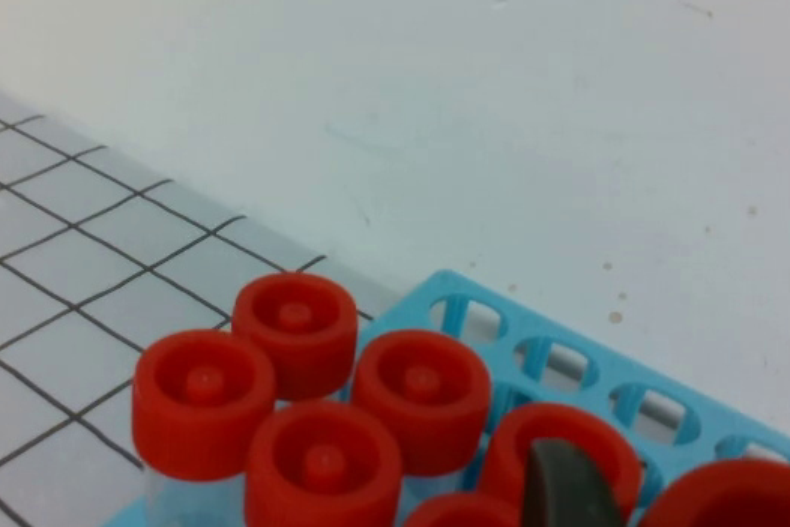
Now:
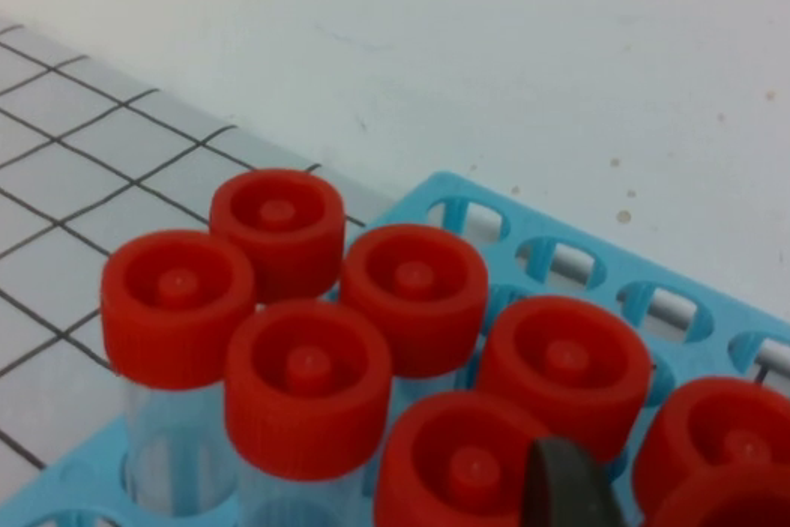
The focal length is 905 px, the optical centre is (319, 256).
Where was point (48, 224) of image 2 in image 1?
[65, 308]
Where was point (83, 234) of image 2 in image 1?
[97, 319]
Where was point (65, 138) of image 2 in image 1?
[82, 225]
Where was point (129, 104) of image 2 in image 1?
[144, 193]
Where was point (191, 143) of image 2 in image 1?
[202, 232]
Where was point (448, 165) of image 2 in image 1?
[449, 264]
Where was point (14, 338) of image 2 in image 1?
[28, 419]
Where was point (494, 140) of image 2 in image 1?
[493, 240]
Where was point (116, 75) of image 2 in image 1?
[132, 165]
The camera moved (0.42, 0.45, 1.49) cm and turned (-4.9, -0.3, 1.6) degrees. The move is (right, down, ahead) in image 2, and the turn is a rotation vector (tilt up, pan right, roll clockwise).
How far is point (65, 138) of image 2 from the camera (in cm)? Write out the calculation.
Match in image 1: (82, 225)
Lens distortion: small
With the camera's turn undone = (82, 225) rotated by (4.9, 0.3, -1.6) degrees = (84, 154)
Parallax in x = 84 - 65 = 19 px
Pixels from centre = 84 - 319 = -235 px
Depth = (focal length · move right - pixels from centre · move ahead) / parallax = (905 · 0.42 - (-235) · 1.49) / 19 = (380.1 - (-350.15)) / 19 = 730.25 / 19 = 38.4 cm
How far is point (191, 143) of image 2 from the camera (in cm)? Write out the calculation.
Match in image 1: (202, 232)
Lens distortion: small
With the camera's turn undone = (202, 232) rotated by (4.9, 0.3, -1.6) degrees = (204, 157)
Parallax in y = 157 - 143 = 14 px
Pixels from centre = 157 - 256 = -99 px
Depth = (focal length · move down - pixels from centre · move ahead) / parallax = (905 · 0.45 - (-99) · 1.49) / 14 = (407.25 - (-147.51)) / 14 = 554.76 / 14 = 39.6 cm
